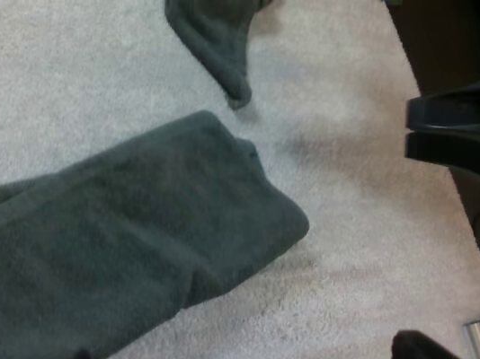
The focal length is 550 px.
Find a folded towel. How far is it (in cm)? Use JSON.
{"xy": [110, 259], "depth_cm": 39.3}
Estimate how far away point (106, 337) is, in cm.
36.9
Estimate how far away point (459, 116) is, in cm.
36.9
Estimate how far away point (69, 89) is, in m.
0.439
